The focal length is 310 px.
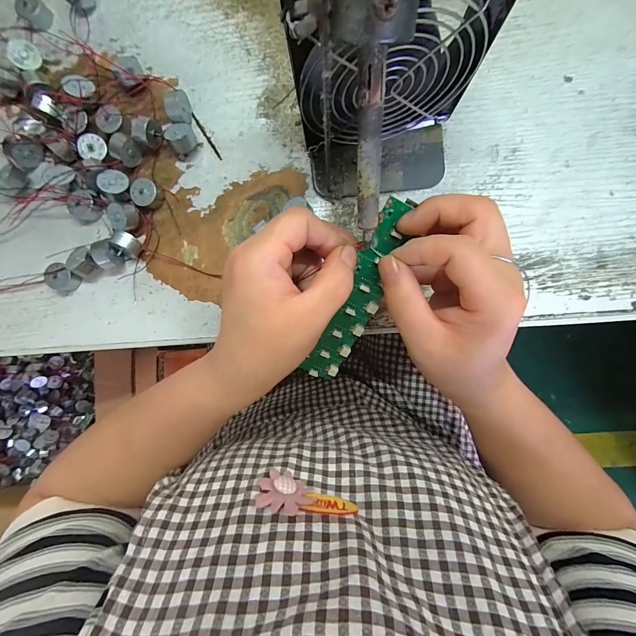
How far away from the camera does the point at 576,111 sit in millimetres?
253

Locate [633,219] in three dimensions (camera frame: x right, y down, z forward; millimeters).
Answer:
(258, -80, 252)

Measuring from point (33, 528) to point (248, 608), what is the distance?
0.163 m

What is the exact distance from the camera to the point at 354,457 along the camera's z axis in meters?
0.229

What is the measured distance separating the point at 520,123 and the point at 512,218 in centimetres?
8.0

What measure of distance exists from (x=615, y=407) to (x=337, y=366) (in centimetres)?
111.1

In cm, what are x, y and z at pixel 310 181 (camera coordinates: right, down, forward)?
(-0.7, -11.8, 26.7)

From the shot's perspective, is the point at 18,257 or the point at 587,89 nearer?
the point at 587,89

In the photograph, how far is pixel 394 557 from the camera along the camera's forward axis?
17.7cm

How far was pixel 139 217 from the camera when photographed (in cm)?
27.1

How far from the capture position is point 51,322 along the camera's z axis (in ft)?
0.921

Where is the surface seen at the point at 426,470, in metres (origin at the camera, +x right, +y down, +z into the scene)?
(0.077, 0.108, 0.219)

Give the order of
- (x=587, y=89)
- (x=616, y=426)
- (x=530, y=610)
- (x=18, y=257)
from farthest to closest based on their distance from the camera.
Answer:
(x=616, y=426) > (x=18, y=257) > (x=587, y=89) > (x=530, y=610)

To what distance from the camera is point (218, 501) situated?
193mm

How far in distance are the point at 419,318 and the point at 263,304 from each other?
0.285 feet

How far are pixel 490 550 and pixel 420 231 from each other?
190 millimetres

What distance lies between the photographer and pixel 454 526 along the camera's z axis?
7.28 inches

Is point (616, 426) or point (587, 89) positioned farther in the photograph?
point (616, 426)

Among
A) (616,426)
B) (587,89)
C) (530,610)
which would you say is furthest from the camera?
(616,426)

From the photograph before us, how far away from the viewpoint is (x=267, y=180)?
26.9 centimetres

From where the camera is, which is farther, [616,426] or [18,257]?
[616,426]

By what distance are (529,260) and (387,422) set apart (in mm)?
190

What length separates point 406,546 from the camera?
0.594 feet
